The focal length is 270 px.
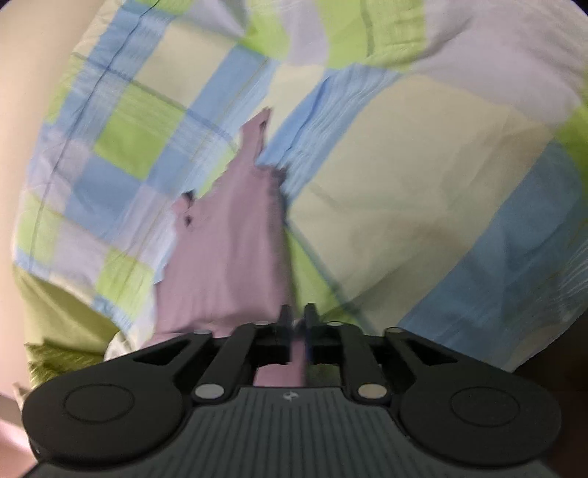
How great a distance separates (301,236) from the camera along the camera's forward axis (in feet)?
0.687

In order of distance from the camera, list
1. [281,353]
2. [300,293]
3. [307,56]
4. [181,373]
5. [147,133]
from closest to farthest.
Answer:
1. [181,373]
2. [281,353]
3. [300,293]
4. [307,56]
5. [147,133]

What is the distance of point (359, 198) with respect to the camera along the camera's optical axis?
6.95 inches

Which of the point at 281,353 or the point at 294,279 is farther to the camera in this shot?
the point at 294,279

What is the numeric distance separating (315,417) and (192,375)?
38 millimetres

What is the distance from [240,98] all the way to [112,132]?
0.273m

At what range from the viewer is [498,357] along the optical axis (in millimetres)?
103

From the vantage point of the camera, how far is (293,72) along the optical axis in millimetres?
334

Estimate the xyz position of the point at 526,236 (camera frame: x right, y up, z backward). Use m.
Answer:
(0.120, 0.007, -0.103)

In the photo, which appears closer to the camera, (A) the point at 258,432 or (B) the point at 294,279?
(A) the point at 258,432

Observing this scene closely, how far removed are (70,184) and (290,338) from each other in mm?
625

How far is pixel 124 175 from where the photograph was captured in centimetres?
47.8

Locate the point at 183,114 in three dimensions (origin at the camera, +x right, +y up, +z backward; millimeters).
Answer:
(-206, 257, -450)

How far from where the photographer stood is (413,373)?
2.41 inches

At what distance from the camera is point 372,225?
0.163 meters

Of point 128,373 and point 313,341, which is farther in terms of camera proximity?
point 313,341

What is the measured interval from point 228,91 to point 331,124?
0.317m

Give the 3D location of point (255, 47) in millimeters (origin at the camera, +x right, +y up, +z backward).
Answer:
(-66, 364, -396)

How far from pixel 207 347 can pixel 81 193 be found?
1.973 ft

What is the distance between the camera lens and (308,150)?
0.233m

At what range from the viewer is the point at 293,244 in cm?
20.9

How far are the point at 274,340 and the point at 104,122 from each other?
570 millimetres

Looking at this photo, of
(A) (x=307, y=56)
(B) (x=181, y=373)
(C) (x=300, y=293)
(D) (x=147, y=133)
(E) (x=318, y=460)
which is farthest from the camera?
(D) (x=147, y=133)
